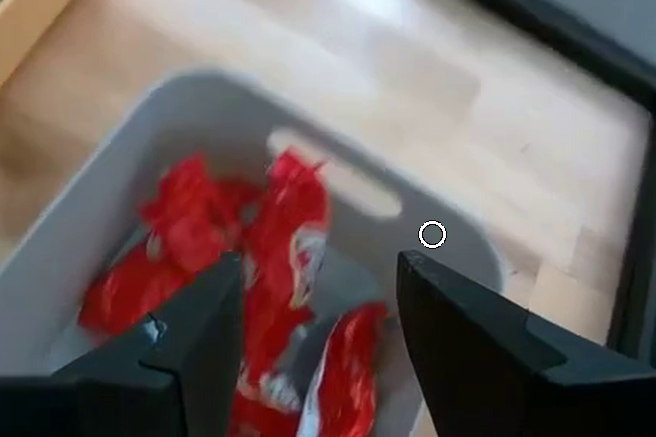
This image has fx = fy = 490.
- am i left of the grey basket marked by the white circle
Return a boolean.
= true
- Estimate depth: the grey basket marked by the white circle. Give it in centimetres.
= 18.3
